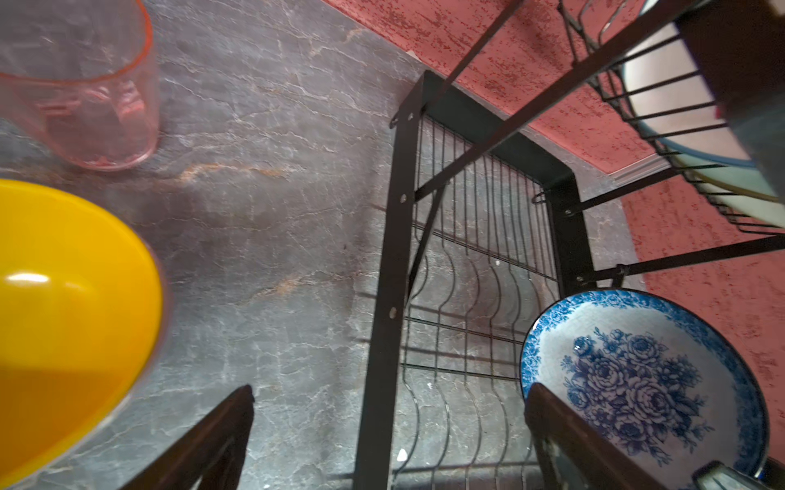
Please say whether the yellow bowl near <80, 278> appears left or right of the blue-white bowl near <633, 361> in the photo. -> Left
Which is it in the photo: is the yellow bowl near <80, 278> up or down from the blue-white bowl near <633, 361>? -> Up
